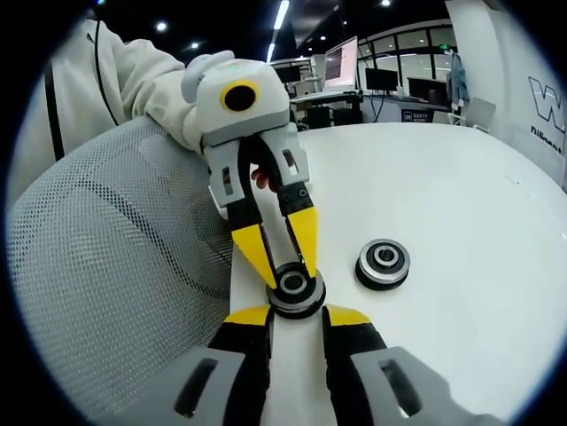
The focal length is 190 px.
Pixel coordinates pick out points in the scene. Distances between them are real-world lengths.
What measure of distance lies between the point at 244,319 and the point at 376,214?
0.171m

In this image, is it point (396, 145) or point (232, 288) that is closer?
point (232, 288)

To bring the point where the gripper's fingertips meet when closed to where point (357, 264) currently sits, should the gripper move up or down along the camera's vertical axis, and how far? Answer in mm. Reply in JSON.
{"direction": "up", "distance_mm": 25}

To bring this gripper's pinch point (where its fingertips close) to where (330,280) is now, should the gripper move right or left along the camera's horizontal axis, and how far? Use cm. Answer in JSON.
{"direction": "right", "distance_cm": 2.6}

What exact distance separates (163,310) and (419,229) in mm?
253

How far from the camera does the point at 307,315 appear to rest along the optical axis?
0.388 ft

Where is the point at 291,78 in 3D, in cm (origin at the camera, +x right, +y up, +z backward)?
(-1.0, 272.1, -292.7)

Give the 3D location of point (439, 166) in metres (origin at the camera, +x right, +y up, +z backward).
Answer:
(0.276, 0.098, -0.262)

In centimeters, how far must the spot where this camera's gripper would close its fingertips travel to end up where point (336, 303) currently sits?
2.9

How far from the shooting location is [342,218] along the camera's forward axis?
200 millimetres

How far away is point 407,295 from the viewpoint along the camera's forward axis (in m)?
0.116

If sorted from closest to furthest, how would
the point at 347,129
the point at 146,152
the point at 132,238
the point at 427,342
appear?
the point at 427,342
the point at 132,238
the point at 146,152
the point at 347,129

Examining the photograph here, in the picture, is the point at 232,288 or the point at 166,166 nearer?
the point at 232,288

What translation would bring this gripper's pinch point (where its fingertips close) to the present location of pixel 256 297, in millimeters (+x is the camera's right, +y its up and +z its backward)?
(-33, -3, -17)

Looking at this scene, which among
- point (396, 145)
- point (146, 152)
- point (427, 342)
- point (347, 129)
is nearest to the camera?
point (427, 342)

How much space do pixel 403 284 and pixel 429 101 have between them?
260.4 cm

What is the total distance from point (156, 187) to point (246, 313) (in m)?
0.163

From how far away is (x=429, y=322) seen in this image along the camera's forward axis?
9.3 cm

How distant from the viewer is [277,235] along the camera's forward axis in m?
0.197

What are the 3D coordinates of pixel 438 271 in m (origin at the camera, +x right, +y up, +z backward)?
(0.127, -0.046, -0.122)

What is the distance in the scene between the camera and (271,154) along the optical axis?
145 millimetres

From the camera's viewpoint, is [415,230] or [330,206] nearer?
[415,230]

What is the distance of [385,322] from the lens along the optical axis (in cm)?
10.5

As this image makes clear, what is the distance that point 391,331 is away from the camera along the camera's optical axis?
0.324 ft

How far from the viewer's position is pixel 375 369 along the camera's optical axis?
4.1 cm

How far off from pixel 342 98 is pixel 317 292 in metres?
0.734

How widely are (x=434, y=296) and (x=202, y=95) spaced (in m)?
0.229
